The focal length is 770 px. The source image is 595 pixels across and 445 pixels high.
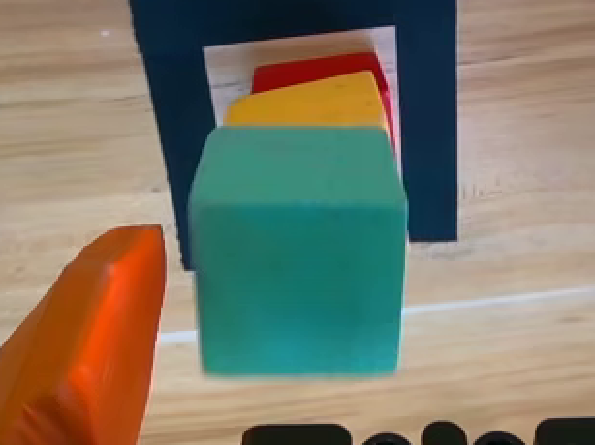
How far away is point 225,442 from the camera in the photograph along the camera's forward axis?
327 millimetres

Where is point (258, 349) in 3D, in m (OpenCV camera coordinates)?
(-0.008, 0.025, 0.154)

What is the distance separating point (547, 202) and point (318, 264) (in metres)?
0.158

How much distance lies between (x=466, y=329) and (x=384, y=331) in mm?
160

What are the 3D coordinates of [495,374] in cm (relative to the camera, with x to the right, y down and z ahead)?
(8.2, 6.3, 31.3)

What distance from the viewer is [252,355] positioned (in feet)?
0.507

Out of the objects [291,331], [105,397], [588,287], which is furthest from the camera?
[588,287]

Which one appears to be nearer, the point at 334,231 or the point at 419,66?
the point at 334,231

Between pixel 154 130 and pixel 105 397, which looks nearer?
pixel 105 397

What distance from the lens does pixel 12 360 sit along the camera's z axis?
0.337 ft

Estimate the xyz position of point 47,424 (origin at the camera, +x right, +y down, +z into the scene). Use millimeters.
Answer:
(-30, 25, 96)

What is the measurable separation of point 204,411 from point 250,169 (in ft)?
0.630

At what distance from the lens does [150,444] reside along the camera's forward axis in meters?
0.327

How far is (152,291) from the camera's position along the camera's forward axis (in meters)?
0.132

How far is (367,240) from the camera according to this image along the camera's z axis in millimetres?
143

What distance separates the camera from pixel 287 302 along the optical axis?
0.489 ft

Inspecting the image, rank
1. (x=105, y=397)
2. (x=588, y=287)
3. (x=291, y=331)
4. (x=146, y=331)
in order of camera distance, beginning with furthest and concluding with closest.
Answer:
(x=588, y=287)
(x=291, y=331)
(x=146, y=331)
(x=105, y=397)

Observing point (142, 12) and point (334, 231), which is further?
point (142, 12)

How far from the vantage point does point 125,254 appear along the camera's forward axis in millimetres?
122

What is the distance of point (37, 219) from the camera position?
0.275 meters

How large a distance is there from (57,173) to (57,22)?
5.3 centimetres

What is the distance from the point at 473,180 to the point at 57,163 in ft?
0.477
